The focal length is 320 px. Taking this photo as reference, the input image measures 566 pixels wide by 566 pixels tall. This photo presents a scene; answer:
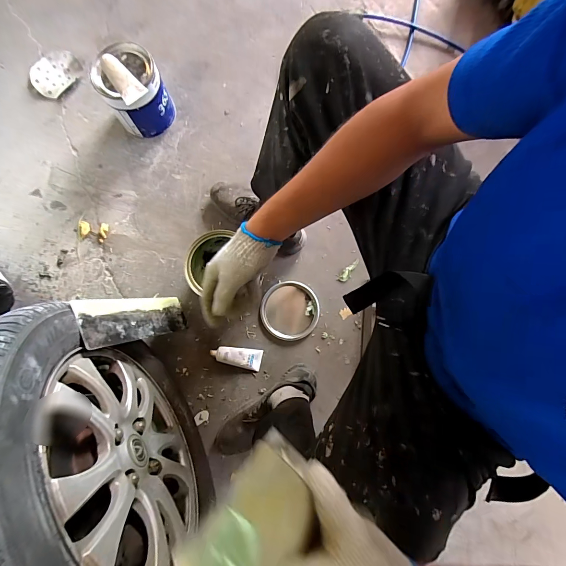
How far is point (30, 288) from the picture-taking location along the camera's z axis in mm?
823

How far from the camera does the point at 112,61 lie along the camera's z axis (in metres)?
0.729

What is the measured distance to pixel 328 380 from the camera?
792 millimetres

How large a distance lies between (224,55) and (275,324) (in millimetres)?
809

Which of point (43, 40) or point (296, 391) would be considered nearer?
point (296, 391)

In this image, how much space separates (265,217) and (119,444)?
0.421 m

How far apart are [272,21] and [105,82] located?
1.646 ft

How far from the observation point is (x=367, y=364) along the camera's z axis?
0.422 m

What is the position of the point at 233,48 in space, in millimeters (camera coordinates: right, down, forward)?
(-146, -690, 930)

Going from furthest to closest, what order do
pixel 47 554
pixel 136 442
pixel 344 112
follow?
1. pixel 136 442
2. pixel 344 112
3. pixel 47 554

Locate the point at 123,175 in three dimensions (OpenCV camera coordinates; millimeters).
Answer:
(-438, -295, 868)

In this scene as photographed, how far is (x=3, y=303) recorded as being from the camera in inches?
23.60

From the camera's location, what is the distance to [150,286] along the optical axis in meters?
0.823

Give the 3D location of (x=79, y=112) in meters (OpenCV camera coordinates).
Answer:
(-0.576, -0.482, 0.895)

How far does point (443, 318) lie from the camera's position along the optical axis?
0.336 metres

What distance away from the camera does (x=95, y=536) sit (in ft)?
1.201

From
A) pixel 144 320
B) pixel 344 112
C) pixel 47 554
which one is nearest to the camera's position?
pixel 47 554

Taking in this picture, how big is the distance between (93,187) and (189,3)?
24.82 inches

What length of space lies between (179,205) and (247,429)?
0.594 m

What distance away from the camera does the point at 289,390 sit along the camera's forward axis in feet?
2.250

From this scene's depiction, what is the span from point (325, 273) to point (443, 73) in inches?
21.82

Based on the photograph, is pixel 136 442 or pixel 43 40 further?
pixel 43 40
